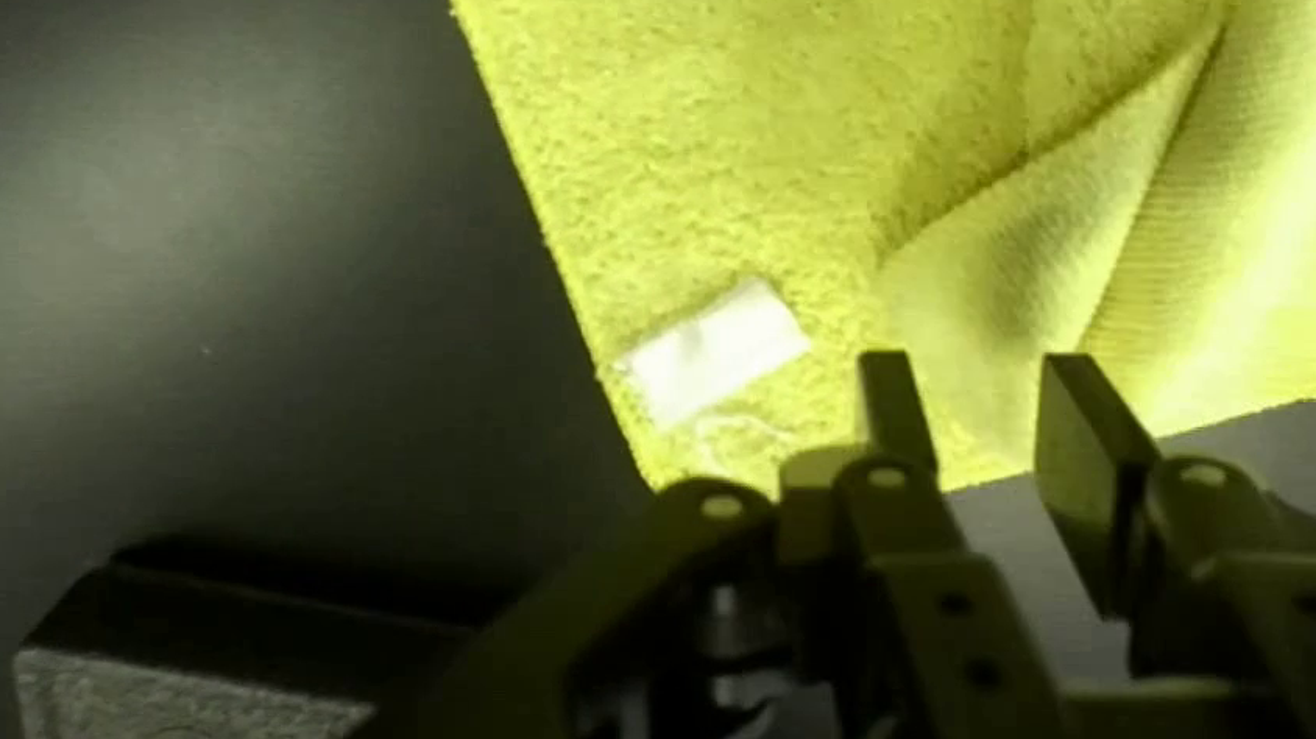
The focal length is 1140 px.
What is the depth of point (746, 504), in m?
0.12
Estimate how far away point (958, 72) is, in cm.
20.1
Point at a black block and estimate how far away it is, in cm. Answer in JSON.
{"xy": [191, 717], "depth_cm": 25.9}
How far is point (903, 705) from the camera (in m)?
0.09
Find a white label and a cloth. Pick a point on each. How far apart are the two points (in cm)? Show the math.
White label: at (714, 351), depth ≈ 21.8 cm
Cloth: at (703, 63), depth ≈ 20.6 cm
Offset in the image plane ≈ 5.3 cm
Depth offset = 21.8 − 20.6 = 1.2 cm
Distance = √(offset in the image plane² + depth offset²) = √(5.3² + 1.2²) = 5.4 cm
